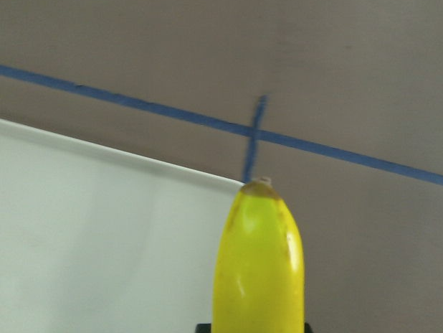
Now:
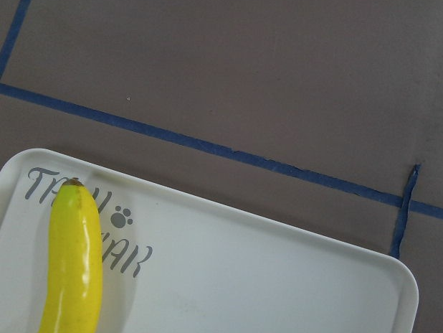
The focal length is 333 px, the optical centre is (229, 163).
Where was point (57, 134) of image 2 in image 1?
out of view
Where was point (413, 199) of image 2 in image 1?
[262, 128]
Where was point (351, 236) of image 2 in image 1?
[201, 166]
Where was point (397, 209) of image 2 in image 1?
[247, 138]
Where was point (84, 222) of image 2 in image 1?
out of view
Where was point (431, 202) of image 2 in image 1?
[279, 130]
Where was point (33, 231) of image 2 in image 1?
out of view
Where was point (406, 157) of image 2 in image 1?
[254, 89]
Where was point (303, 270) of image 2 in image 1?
[153, 202]
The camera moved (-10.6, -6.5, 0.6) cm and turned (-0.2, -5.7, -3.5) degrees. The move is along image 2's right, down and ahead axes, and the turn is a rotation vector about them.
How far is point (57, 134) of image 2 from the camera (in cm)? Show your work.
In image 1: out of view, so can't triangulate
Estimated depth: about 31.0 cm
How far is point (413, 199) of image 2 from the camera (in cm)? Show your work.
In image 1: (262, 128)
Lens distortion: small
With the camera's turn undone = (262, 128) rotated by (0.2, 5.7, 3.5) degrees = (298, 129)
Parallax in x = 298 - 413 = -115 px
Pixels from centre = 298 - 229 = 69 px
Depth = (focal length * move right - pixels from centre * move ahead) / parallax = (333 * (-10.6) - 69 * 0.6) / (-115) = (-3529.8 - 41.4) / (-115) = -3571.2 / (-115) = 31.1 cm
